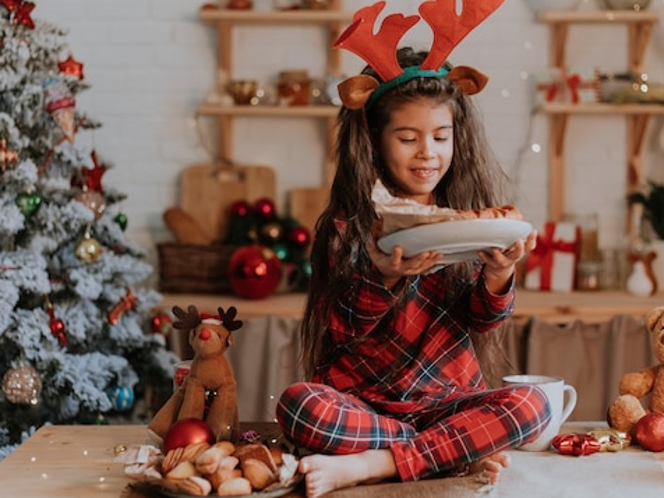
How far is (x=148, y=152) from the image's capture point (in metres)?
3.78

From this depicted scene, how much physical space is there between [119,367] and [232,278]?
576mm

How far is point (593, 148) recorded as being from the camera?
3.83 meters

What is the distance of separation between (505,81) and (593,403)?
110 cm

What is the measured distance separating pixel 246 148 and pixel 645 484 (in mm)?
2265

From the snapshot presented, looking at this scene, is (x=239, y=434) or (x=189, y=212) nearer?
(x=239, y=434)

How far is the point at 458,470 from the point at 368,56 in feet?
2.34

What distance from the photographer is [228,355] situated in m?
3.31

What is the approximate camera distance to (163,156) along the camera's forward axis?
149 inches

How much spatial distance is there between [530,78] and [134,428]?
206cm

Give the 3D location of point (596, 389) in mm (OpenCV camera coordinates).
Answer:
(746, 398, 3296)

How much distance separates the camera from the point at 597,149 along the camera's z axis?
12.6 feet

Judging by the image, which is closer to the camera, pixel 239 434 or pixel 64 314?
pixel 239 434

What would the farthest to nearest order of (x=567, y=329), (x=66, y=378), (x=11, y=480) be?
(x=567, y=329)
(x=66, y=378)
(x=11, y=480)

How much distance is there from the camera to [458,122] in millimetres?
2087

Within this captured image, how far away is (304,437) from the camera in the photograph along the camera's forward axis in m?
1.84

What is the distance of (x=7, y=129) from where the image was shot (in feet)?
8.97

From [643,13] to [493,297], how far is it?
6.36 ft

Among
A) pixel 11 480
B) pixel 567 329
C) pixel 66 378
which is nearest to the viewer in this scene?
pixel 11 480

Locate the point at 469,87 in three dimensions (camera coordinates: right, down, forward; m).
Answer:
(0.24, -0.29, 2.06)

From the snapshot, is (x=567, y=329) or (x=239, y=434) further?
(x=567, y=329)

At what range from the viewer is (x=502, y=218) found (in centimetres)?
177

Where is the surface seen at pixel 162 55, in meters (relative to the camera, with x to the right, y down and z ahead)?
(-0.54, -0.62, 3.75)
